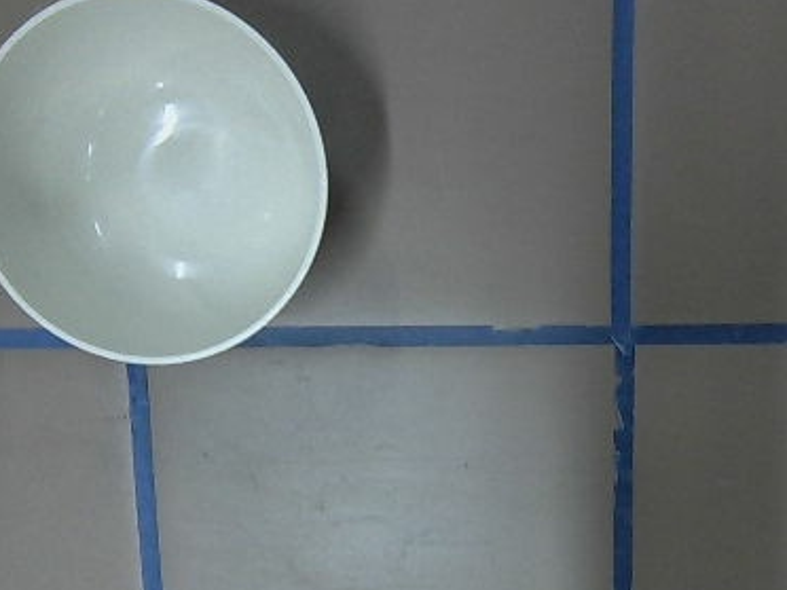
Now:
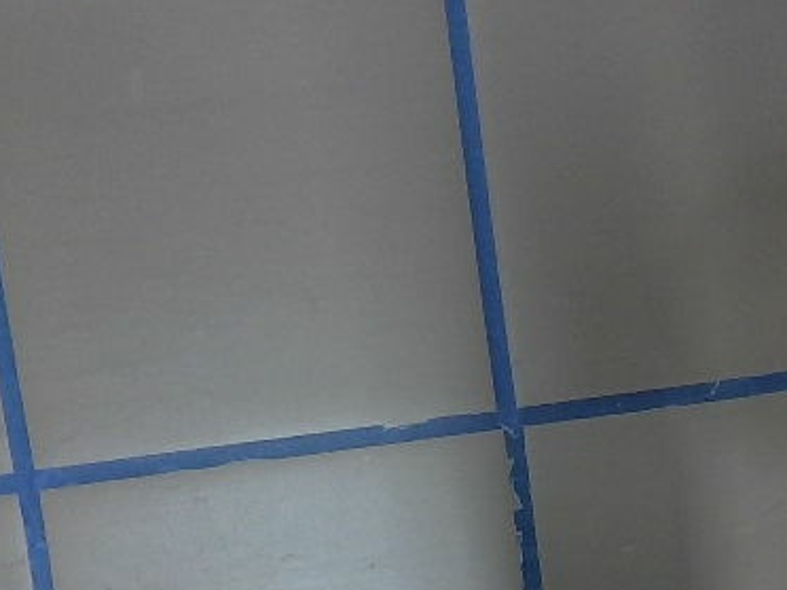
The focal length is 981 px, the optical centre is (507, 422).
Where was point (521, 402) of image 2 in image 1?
[636, 320]
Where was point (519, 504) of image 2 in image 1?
[620, 423]
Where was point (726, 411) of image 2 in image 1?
out of view
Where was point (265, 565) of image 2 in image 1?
[360, 451]
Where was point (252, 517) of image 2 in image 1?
[352, 402]
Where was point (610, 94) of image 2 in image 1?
[778, 0]
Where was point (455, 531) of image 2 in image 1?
[553, 442]
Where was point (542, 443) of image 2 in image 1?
[652, 364]
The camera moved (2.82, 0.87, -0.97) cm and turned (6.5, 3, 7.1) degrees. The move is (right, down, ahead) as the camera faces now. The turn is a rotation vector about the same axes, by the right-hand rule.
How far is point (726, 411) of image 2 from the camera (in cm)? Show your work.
In image 1: out of view, so can't triangulate
Estimated depth ~ 49.8 cm
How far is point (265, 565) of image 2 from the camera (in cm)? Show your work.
In image 1: (360, 451)
Lens distortion: small
Without the rotation = (360, 451) rotated by (-6.5, -3, -7.1) degrees = (317, 585)
Parallax in x = 317 - 265 = 52 px
Pixels from centre = 317 - 507 = -190 px
Depth = (focal length * move right - pixels from centre * move ahead) / parallax = (981 * 2.82 - (-190) * (-0.97)) / 52 = (2766.42 - 184.3) / 52 = 2582.12 / 52 = 49.7 cm
